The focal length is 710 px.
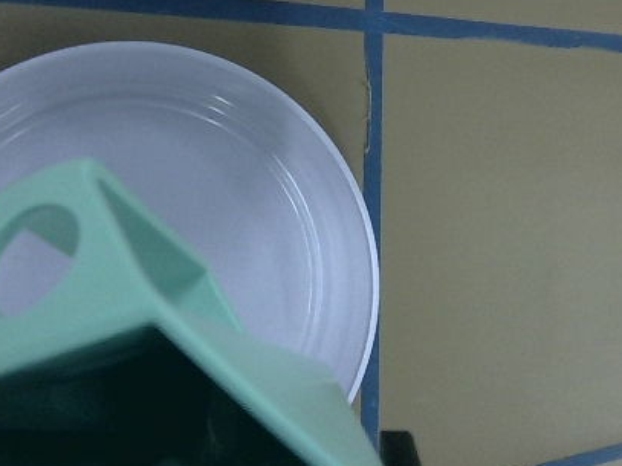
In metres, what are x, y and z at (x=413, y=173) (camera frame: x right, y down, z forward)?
(0.050, -0.029, 0.343)

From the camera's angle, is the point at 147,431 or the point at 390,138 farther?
the point at 390,138

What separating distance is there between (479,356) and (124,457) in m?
0.24

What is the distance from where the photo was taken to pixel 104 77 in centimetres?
25.8

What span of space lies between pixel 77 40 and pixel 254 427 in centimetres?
16.6

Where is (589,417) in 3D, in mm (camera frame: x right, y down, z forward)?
(162, 107, 415)

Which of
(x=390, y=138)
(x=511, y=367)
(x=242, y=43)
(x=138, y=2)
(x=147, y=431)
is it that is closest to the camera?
(x=147, y=431)

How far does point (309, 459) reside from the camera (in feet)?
0.38

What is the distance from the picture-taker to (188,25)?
288mm

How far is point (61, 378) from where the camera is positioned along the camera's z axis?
0.468 ft

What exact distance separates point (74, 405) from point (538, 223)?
28.6cm

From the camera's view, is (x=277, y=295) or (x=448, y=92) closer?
(x=277, y=295)

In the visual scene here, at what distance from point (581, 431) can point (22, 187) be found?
0.34 metres

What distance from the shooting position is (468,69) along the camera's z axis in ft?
1.15

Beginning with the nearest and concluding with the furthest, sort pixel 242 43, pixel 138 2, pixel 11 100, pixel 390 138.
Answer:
1. pixel 11 100
2. pixel 138 2
3. pixel 242 43
4. pixel 390 138

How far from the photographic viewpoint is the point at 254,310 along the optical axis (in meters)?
0.31

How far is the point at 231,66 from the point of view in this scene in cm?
27.1

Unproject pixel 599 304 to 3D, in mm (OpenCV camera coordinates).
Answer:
(165, 41, 408)

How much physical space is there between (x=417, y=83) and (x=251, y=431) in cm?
20.2

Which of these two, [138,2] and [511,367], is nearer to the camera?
[138,2]

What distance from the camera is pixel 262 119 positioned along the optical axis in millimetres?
288

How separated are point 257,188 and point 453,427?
0.559 ft

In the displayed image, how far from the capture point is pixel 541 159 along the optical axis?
0.38m
